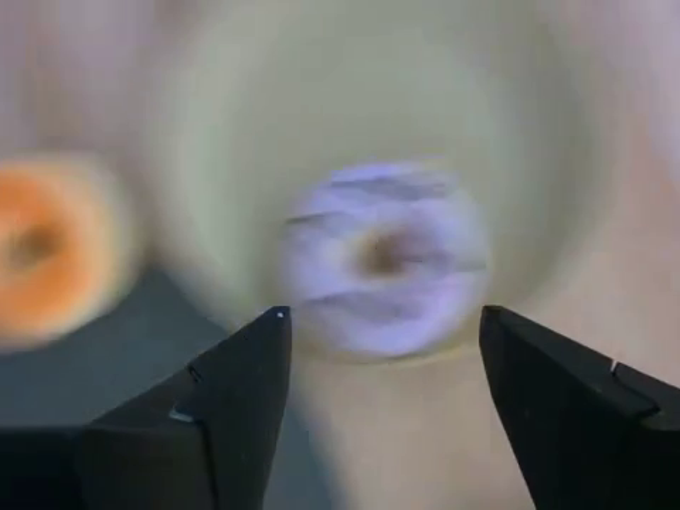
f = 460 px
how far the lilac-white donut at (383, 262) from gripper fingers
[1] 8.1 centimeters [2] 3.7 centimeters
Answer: 1
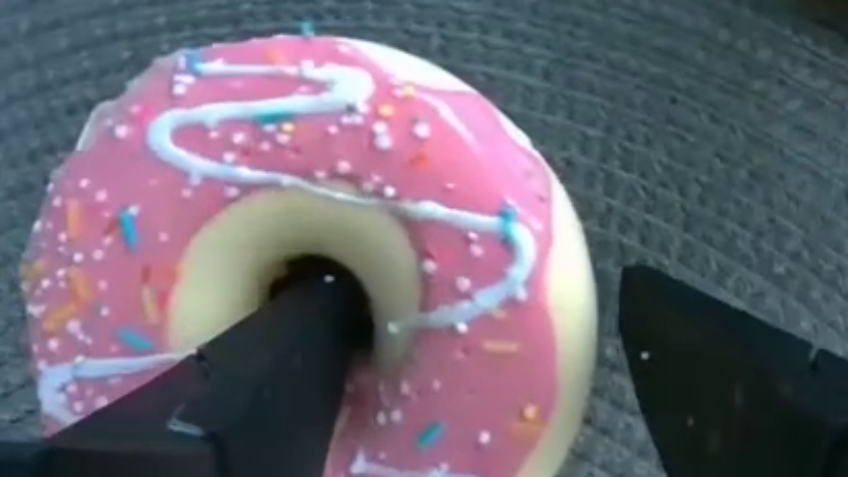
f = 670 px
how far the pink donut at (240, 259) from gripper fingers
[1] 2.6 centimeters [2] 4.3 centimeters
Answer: 2
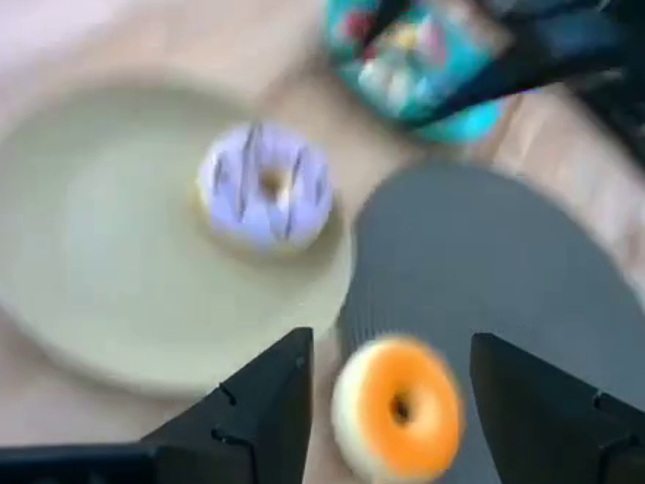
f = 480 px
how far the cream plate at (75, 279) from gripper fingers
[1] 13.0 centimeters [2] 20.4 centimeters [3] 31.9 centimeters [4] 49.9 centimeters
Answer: 2
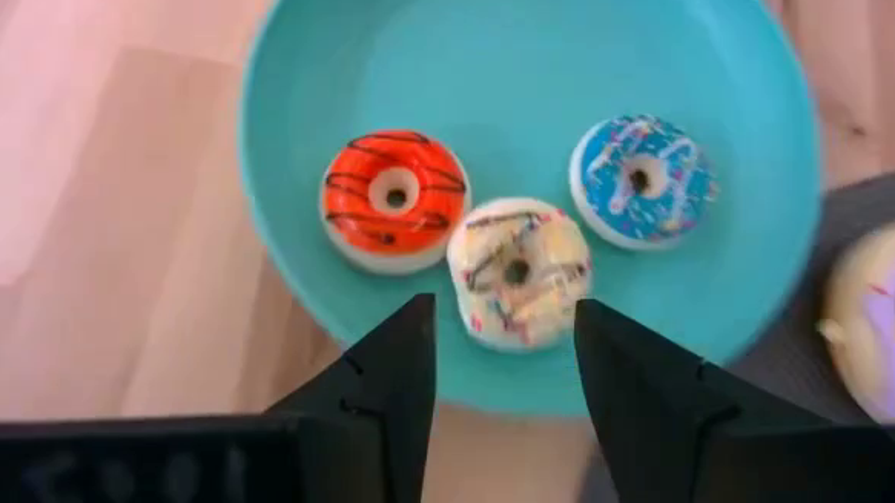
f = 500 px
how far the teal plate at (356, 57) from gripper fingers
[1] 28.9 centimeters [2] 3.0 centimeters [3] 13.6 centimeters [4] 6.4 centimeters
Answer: 3
